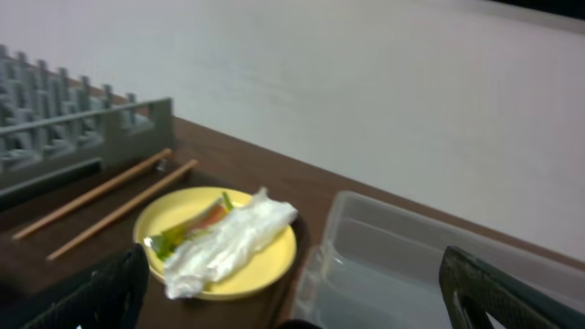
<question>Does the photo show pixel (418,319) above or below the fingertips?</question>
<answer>below</answer>
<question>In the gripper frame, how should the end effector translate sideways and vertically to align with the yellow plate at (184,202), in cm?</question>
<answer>left by 14.5, then down by 14.4</answer>
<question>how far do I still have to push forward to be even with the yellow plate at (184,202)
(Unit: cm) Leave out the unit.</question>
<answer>27.1</answer>
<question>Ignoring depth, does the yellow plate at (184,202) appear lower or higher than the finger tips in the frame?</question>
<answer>higher</answer>
